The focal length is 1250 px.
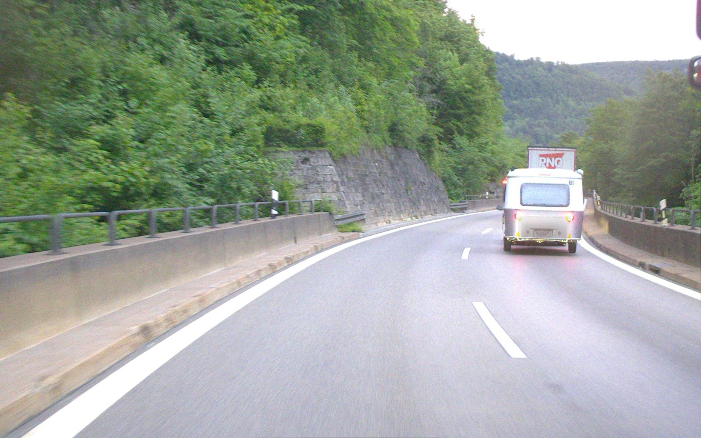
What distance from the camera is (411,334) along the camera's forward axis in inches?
549

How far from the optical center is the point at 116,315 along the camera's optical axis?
543 inches

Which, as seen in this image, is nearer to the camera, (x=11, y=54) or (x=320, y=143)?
(x=11, y=54)

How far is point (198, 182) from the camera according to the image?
37.0 m

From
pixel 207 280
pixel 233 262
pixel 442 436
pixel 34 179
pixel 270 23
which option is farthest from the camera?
pixel 270 23

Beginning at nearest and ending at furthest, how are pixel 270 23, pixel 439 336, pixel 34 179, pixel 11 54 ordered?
1. pixel 439 336
2. pixel 34 179
3. pixel 11 54
4. pixel 270 23

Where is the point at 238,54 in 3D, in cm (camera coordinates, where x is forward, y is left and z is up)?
(4799, 419, 610)

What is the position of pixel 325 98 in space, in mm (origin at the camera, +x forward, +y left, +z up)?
(50370, 894, 4653)

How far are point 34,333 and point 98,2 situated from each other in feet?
116

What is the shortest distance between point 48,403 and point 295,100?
42066 millimetres

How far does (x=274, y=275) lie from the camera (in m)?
22.2

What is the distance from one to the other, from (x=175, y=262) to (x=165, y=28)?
28.0 m

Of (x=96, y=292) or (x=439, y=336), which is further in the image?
(x=439, y=336)

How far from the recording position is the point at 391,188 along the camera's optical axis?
57372 mm

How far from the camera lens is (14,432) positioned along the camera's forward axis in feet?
25.0

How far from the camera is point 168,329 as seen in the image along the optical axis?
13076 mm

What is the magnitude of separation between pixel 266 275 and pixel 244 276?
1.09 m

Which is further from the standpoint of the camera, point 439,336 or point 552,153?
point 552,153

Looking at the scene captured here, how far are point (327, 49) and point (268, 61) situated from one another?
7001 millimetres

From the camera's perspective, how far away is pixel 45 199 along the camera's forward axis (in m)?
23.9

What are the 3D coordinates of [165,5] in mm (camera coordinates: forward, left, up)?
(49416, 7230, 8219)

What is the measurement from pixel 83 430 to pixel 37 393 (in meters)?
0.60

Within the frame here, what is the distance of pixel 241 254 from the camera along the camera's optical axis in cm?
2295
